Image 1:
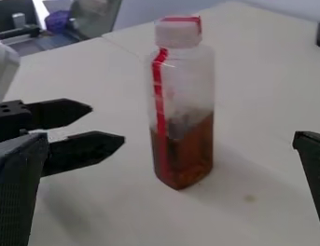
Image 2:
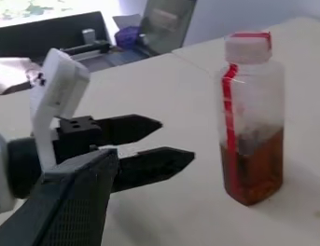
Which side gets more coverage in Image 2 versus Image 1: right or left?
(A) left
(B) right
A
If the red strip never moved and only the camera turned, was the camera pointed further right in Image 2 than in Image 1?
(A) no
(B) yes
A
